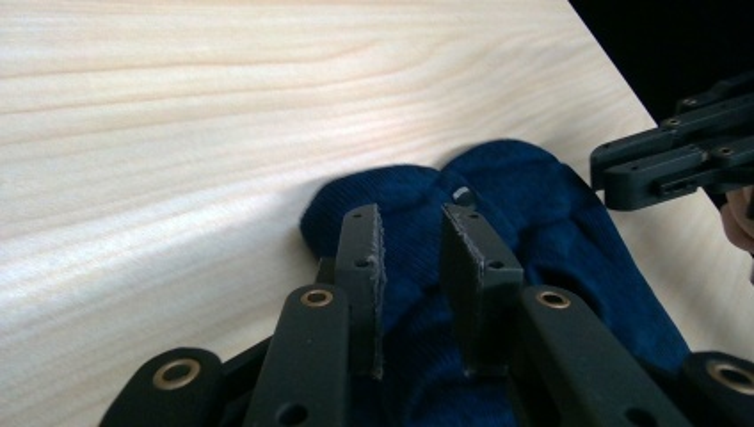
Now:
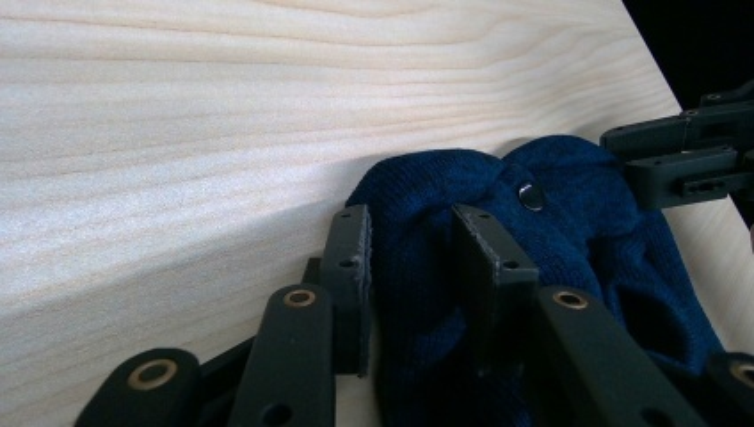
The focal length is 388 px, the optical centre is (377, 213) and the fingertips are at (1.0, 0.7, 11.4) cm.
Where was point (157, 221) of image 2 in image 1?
[148, 250]
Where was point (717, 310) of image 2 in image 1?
[672, 283]
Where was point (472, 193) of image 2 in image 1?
[406, 200]
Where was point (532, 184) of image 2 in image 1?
[467, 187]
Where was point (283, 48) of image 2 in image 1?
[241, 101]
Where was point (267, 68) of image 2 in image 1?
[229, 119]
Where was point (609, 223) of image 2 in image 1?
[539, 212]
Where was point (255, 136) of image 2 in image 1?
[221, 175]
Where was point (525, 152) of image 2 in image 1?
[463, 159]
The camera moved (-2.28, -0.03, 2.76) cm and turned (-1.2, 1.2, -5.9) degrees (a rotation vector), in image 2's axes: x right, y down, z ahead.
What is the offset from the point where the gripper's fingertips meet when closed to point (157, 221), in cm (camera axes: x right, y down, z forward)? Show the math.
Match in image 1: (148, 250)
Lens distortion: small
Corrected for the turn = (148, 250) rotated by (1.2, -1.2, 5.9) degrees = (135, 218)
Shift in x = 135 - 157 = -22 px
Pixels from centre = 135 - 377 = -242 px
Depth = (focal length * move right - pixels from centre * move ahead) / shift = (388 * (-2.28) - (-242) * 2.76) / (-22) = (-884.64 - (-667.92)) / (-22) = -216.72 / (-22) = 9.9 cm
Right of the camera = (x - centre x) * depth / focal length = (157 - 377) * 9.9 / 388 = -5.6 cm
Down from the camera = (y - centre y) * depth / focal length = (221 - 213) * 9.9 / 388 = 0.2 cm
From the fingertips = (right, down, depth) - fingertips = (-5.6, 0.2, 9.9) - (1.0, 0.7, 11.4) = (-6.6, -0.5, -1.5) cm
Between the fingers? no
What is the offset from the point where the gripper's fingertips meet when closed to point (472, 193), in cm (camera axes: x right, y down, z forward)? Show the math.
Match in image 1: (406, 200)
Lens distortion: small
Corrected for the turn = (406, 200) rotated by (1.2, -1.2, 5.9) degrees = (399, 195)
Shift in x = 399 - 472 = -73 px
Pixels from centre = 399 - 377 = 22 px
Depth = (focal length * move right - pixels from centre * move ahead) / shift = (388 * (-2.28) - 22 * 2.76) / (-73) = (-884.64 - 60.72) / (-73) = -945.36 / (-73) = 13.0 cm
Right of the camera = (x - centre x) * depth / focal length = (472 - 377) * 13.0 / 388 = 3.2 cm
Down from the camera = (y - centre y) * depth / focal length = (193 - 213) * 13.0 / 388 = -0.7 cm
From the fingertips = (right, down, depth) - fingertips = (3.2, -0.7, 13.0) - (1.0, 0.7, 11.4) = (2.2, -1.4, 1.6) cm
Between the fingers? no
